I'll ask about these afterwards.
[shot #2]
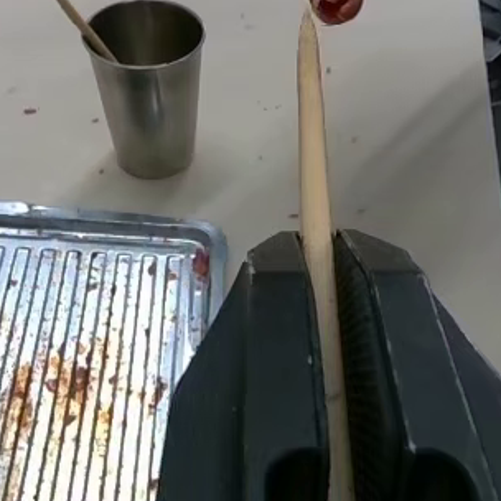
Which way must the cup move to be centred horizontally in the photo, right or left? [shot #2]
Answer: Right.
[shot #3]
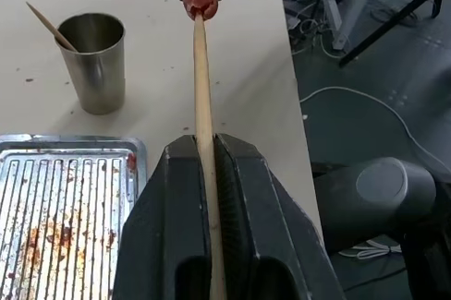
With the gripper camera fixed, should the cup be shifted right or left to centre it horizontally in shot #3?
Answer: Right.
